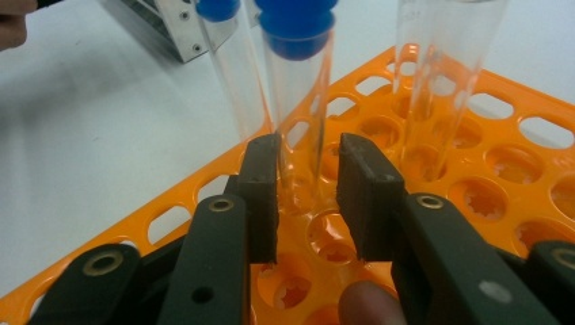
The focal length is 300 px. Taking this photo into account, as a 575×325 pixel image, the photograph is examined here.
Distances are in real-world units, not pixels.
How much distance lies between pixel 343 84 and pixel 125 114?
0.18 m

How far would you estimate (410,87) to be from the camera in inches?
5.47

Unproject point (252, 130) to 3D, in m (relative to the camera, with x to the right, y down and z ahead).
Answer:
(-0.012, -0.011, 0.107)

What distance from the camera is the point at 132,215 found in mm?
118

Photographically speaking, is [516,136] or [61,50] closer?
[516,136]

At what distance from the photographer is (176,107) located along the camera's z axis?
0.773 ft

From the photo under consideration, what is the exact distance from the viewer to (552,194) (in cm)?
10.0

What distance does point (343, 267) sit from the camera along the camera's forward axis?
0.09 m

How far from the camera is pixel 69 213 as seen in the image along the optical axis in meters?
0.19

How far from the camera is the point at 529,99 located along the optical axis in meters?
0.12

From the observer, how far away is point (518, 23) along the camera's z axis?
0.23m

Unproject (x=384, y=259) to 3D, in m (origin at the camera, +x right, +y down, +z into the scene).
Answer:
(0.026, 0.026, 0.080)

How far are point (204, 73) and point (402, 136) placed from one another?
0.20 metres

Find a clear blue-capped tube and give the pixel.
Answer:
[299,102]

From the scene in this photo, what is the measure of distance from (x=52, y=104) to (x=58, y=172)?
0.309 ft

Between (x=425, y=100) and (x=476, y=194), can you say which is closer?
(x=425, y=100)

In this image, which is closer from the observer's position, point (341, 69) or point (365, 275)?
point (365, 275)

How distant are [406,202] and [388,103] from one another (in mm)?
77
